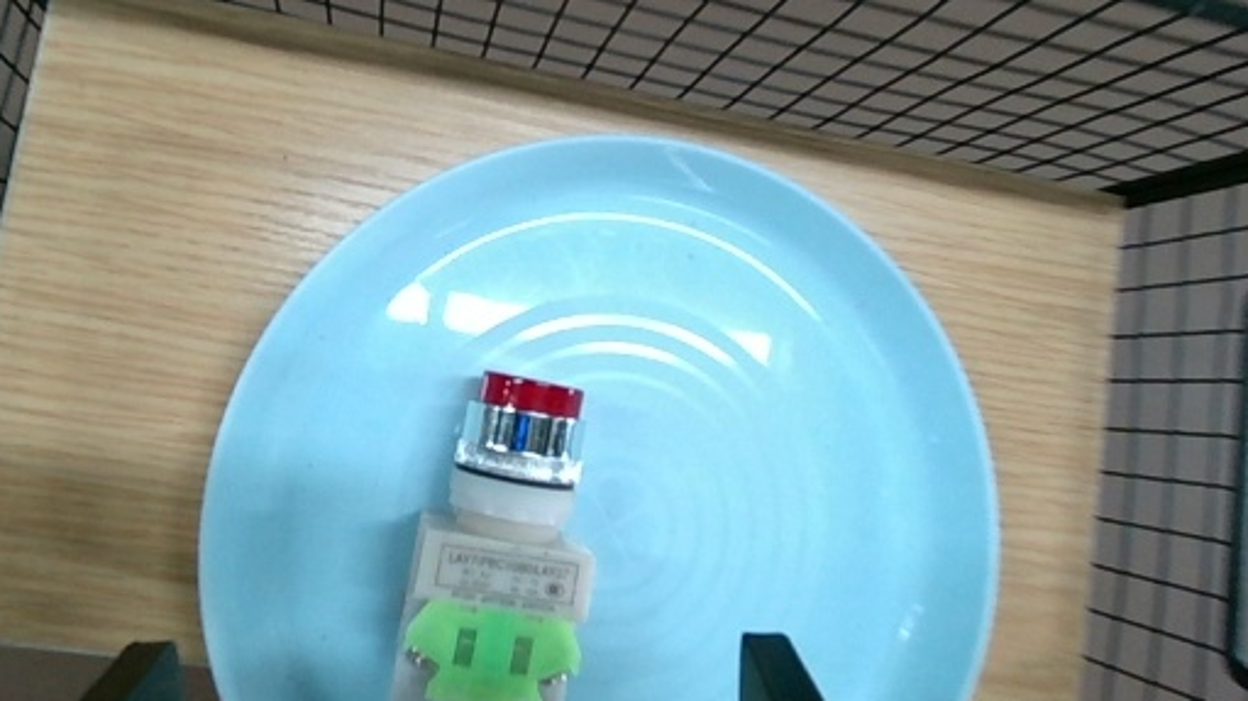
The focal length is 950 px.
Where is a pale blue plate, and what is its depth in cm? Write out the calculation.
Pixel: (787, 462)
Opposite edges: (206, 506), (995, 506)
Size in pixels = 995 − 206 = 789 px
Actual size ≈ 18.1 cm
Distance from the camera = focal length × actual size / size in pixels = 950 × 18.1 / 789 = 21.8 cm
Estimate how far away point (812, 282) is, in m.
0.232
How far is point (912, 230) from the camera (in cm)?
24.8
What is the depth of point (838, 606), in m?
0.232
